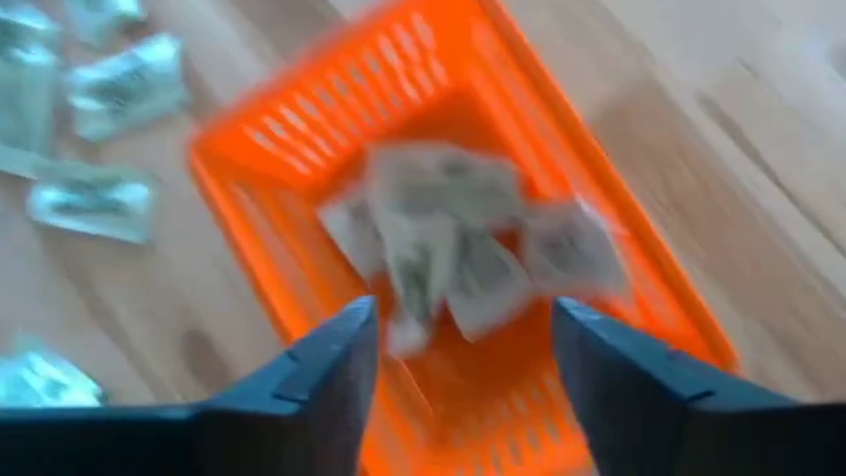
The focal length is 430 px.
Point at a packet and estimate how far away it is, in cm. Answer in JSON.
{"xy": [127, 90], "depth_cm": 21.1}
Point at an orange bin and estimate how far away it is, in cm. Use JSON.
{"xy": [427, 73], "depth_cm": 17.4}
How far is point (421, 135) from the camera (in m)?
0.19
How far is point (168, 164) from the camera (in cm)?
20.9
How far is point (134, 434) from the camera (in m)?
0.04
